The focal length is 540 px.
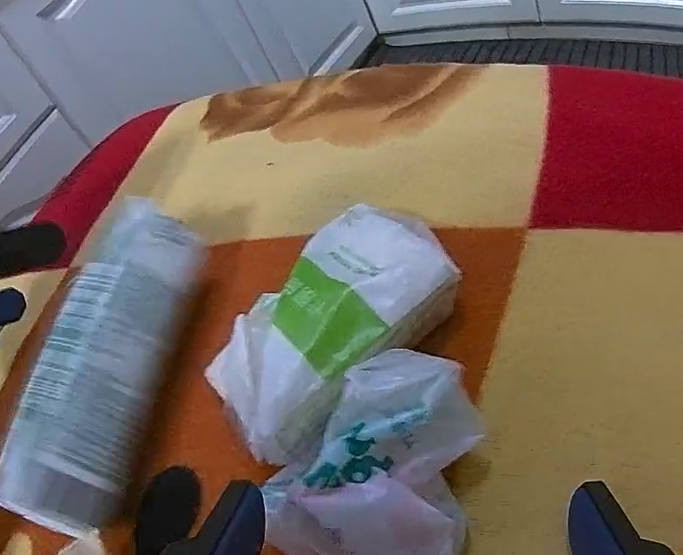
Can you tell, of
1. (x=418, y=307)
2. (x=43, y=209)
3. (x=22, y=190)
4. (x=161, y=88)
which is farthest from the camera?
(x=161, y=88)

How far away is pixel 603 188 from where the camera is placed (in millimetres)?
168

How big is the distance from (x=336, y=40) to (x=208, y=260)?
1192 mm

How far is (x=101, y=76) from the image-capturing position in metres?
0.73

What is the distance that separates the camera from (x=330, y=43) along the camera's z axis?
124.3 cm

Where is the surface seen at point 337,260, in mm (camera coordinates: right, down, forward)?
(-1, -5, 159)

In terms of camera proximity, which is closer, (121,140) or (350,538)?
(350,538)

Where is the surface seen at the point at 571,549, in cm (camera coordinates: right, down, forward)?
(5.0, 5.9, 9.9)

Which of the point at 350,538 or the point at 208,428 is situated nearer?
the point at 350,538

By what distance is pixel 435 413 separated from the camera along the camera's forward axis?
116 mm

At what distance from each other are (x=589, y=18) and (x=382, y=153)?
3.911 ft

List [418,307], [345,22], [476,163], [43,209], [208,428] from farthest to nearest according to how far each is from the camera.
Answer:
[345,22] > [43,209] > [476,163] > [208,428] > [418,307]

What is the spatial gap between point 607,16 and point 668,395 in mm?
1282

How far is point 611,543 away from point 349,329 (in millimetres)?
86

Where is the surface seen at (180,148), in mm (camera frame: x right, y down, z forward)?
(-101, -82, 319)

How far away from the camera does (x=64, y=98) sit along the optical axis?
2.247 feet

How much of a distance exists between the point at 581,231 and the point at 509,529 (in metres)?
0.10

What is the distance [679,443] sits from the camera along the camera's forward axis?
0.11m

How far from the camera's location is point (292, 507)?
0.11 meters

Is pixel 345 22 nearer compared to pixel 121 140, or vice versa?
pixel 121 140

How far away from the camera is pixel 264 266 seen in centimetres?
21.0

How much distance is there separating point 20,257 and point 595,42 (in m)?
1.32

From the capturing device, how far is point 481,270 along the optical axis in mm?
167
